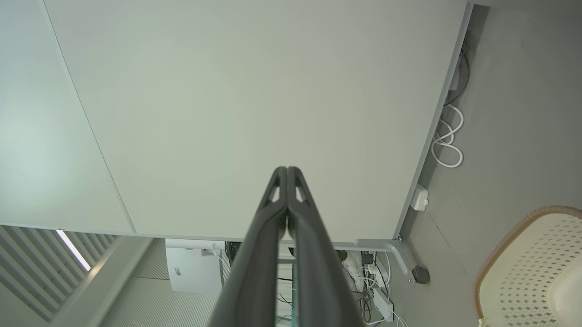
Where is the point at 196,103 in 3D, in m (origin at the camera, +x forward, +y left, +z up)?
(0.696, 0.292, 0.185)

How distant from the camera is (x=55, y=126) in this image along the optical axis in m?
0.731

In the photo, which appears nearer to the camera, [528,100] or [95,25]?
[528,100]

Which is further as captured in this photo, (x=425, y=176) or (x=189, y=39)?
(x=425, y=176)

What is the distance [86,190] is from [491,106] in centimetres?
141.7

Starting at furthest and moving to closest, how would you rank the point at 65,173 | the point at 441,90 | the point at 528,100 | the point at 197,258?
the point at 197,258
the point at 65,173
the point at 441,90
the point at 528,100

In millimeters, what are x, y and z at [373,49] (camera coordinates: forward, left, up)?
(606, -234, 310)

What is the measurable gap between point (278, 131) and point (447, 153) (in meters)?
0.573

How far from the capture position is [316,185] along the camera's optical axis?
2.767 ft

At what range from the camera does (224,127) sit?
2.416ft

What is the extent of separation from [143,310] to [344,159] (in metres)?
2.623

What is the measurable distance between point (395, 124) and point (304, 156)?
31.6 centimetres

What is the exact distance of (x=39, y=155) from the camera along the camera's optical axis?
796 millimetres

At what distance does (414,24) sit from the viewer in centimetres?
57.1

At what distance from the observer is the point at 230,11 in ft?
1.873

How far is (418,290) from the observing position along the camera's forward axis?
89.2 centimetres

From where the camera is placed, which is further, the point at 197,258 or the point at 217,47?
the point at 197,258

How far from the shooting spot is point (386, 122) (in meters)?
0.710

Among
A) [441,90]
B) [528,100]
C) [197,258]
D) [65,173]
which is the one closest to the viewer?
[528,100]

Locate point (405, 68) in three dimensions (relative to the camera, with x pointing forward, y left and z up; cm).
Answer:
(62.6, -33.3, 26.7)

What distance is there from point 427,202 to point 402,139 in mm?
306

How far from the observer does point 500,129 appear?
0.536 m

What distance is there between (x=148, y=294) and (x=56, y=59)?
8.173 feet
